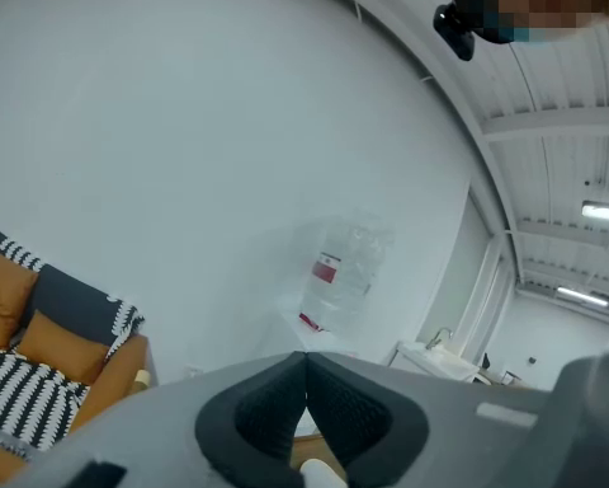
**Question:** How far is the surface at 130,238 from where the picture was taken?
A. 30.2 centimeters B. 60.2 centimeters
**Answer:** B

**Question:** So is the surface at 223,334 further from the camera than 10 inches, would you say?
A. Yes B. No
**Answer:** A

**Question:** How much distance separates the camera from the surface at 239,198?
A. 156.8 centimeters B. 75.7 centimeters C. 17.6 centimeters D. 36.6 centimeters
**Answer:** B

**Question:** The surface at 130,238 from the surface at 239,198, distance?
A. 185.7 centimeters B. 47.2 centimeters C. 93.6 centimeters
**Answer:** B

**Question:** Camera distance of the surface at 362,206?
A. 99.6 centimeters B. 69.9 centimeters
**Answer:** A

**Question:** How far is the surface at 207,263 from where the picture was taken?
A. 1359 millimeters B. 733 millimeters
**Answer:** B

